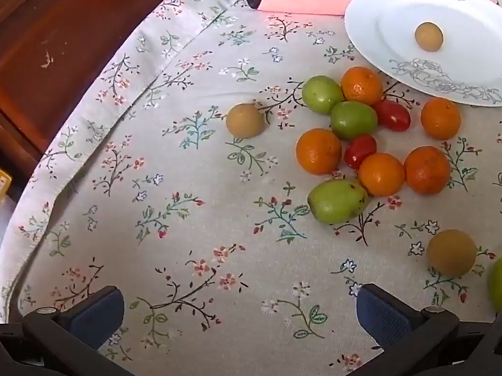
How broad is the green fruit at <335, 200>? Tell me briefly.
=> Close to 26 millimeters.
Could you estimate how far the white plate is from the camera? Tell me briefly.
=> 260 millimeters or so.
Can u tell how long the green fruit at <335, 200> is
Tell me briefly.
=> 37 millimeters or so.
